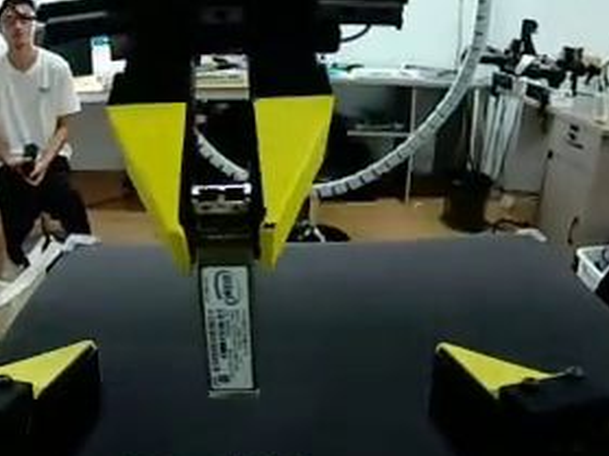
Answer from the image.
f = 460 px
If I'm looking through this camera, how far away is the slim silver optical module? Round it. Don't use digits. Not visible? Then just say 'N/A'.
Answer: eleven centimetres
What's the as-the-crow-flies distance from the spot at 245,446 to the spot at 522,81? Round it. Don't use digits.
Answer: two hundred seventeen centimetres
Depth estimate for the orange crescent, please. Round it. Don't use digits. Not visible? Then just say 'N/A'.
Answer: N/A
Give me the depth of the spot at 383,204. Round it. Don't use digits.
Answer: two hundred sixty-four centimetres
